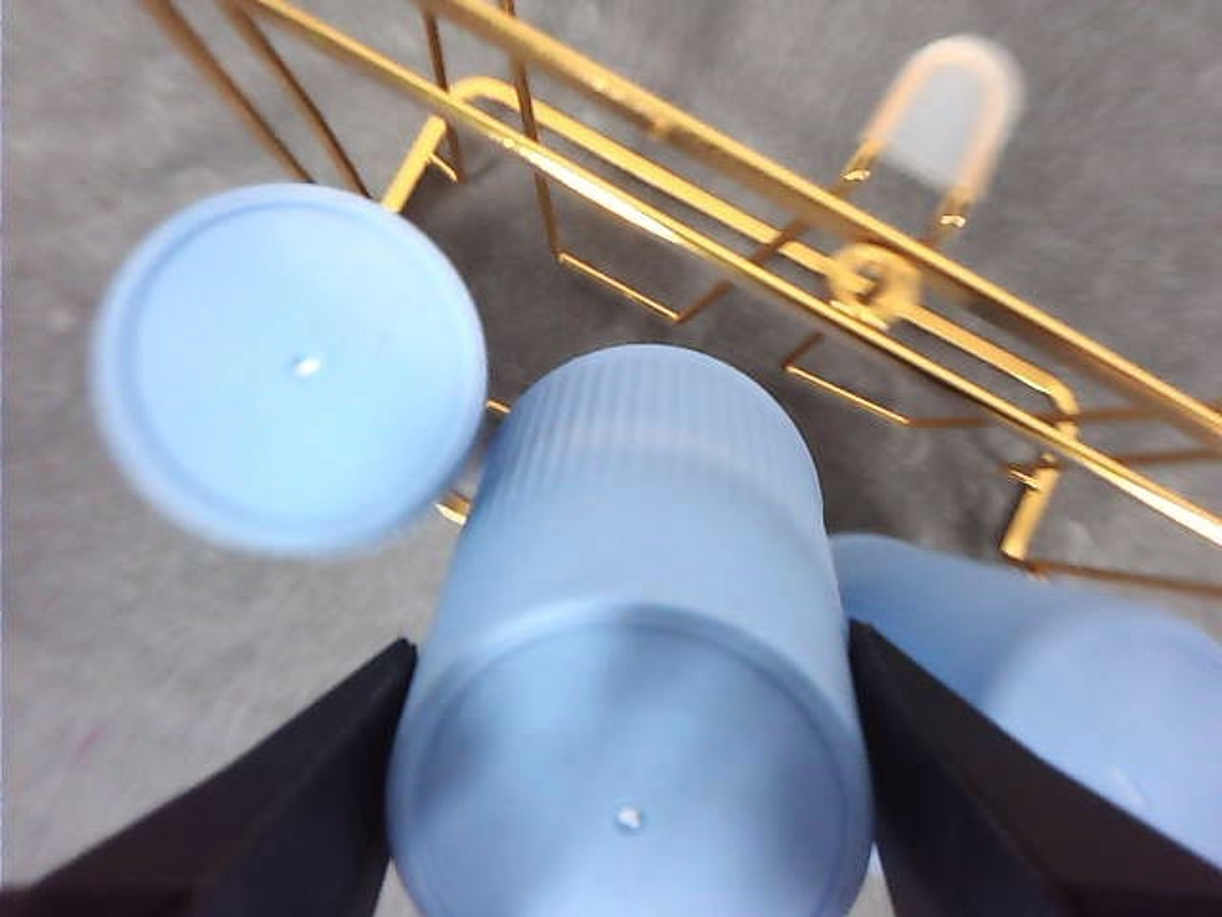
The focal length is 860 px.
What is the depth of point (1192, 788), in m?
0.12
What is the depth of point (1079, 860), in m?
0.07
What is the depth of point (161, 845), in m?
0.07
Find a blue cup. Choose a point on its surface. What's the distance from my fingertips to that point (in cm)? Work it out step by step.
Where the fingertips would meet: pixel (633, 662), depth ~ 12.3 cm
Blue cup: pixel (631, 740), depth ~ 9.3 cm
Ahead = object depth - fingertip depth = 9.3 - 12.3 = -3.0 cm
Right of the fingertips ~ 0.0 cm
Down from the fingertips ~ 0.1 cm
Distance = sqrt(ahead**2 + right**2 + down**2) = sqrt((-3.0)**2 + 0.0**2 + 0.1**2) = 3.0 cm
